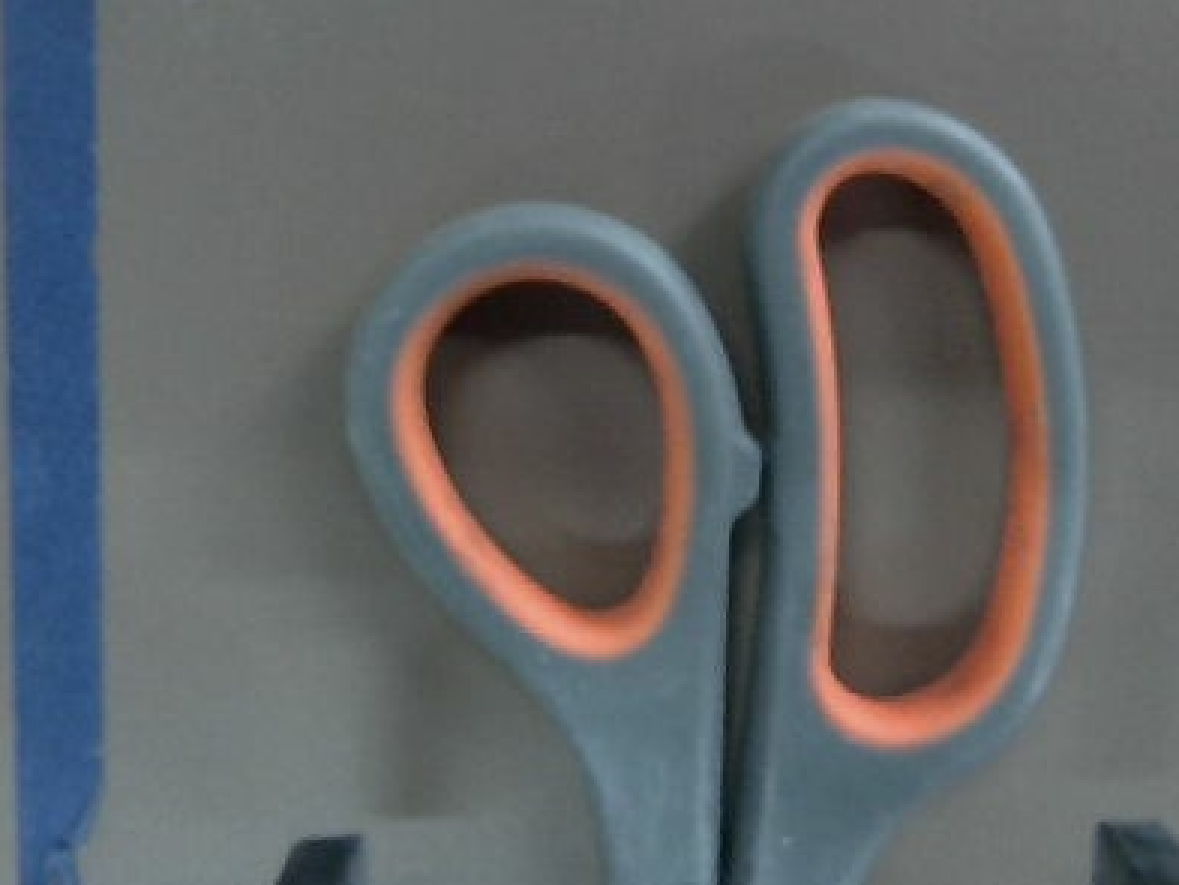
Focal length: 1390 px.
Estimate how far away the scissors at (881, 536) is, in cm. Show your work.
Real span ≈ 6.7 cm
Edges: (536, 690), (1084, 446)
Apparent span = √((1084 − 536)² + (690 − 446)²) = 600 px
Depth = focal length × real span / apparent span = 1390 × 6.7 / 600 = 15.5 cm
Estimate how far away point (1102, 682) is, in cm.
16.1
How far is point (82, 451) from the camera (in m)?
0.152
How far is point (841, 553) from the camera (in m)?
0.157
